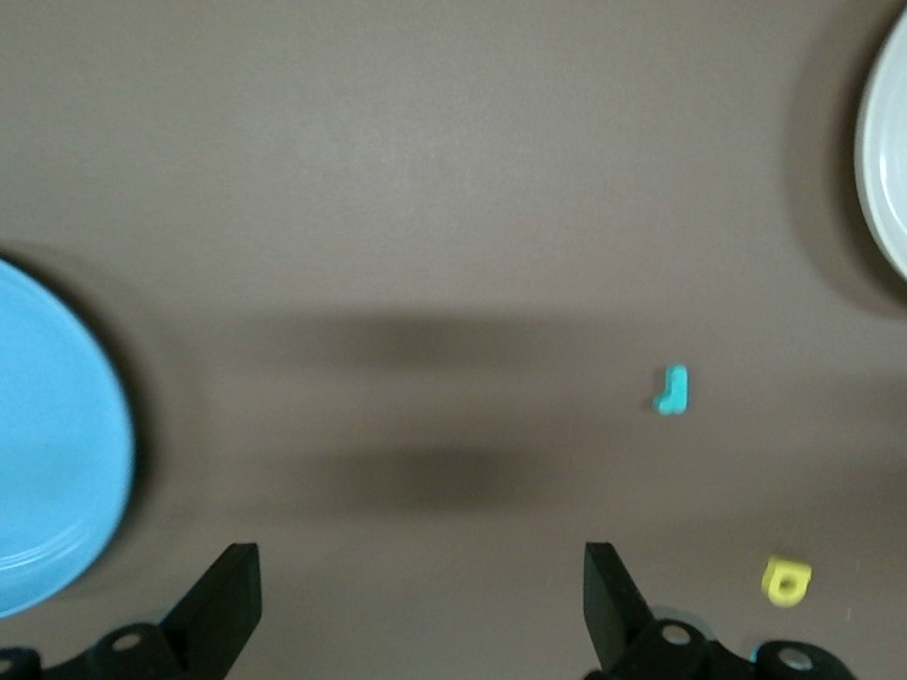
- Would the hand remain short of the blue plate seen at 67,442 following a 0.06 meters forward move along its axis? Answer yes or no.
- yes
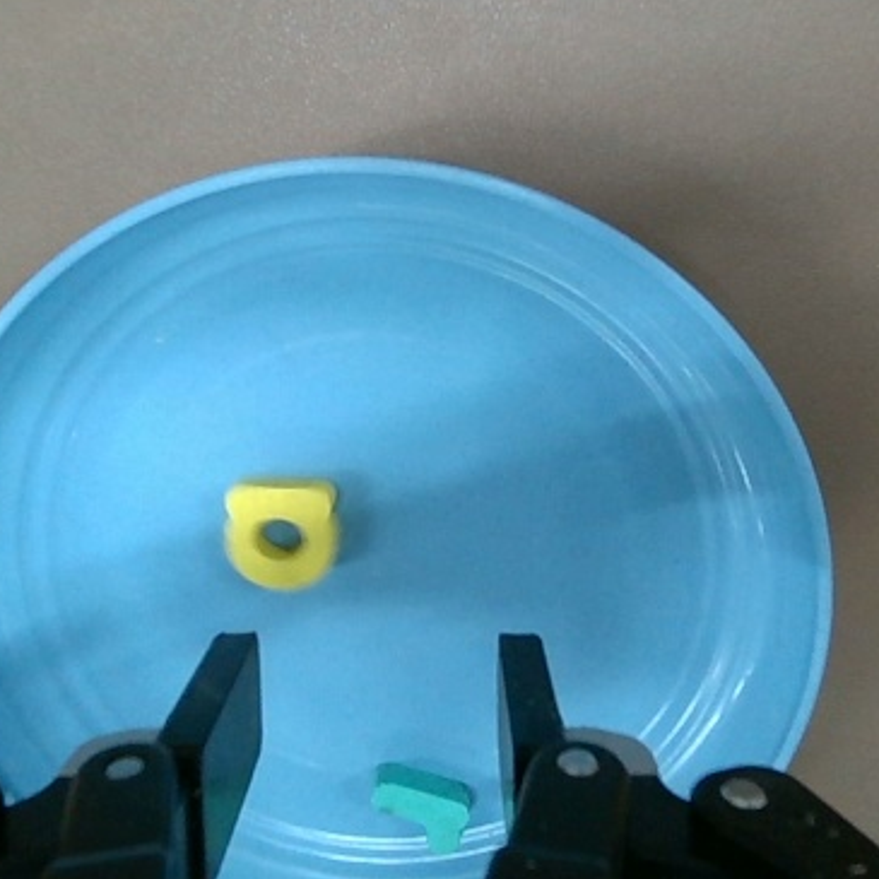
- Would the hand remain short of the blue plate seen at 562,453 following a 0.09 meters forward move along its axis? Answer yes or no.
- no
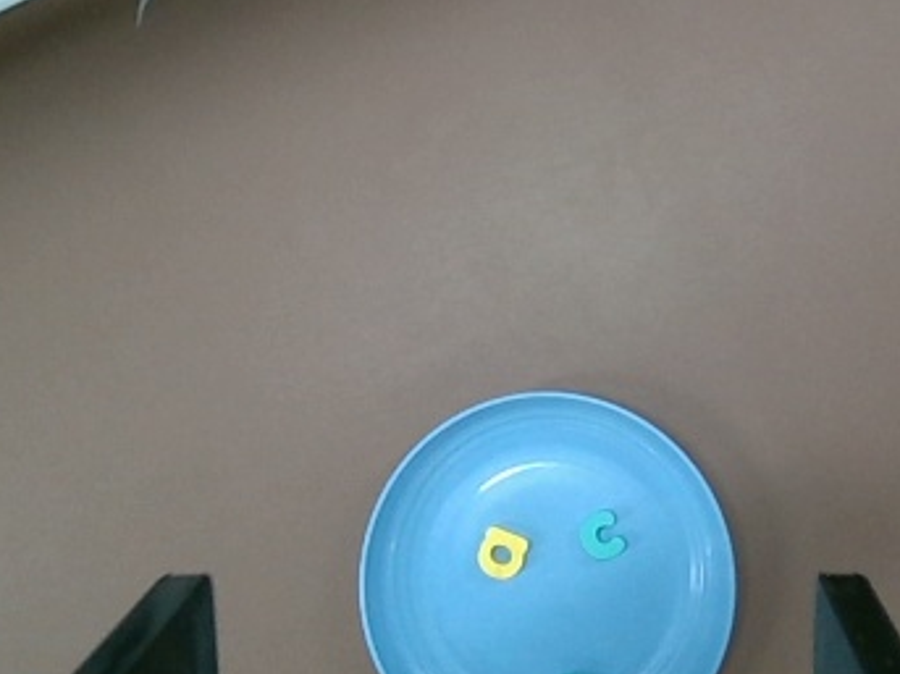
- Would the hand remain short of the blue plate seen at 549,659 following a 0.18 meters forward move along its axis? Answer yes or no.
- yes
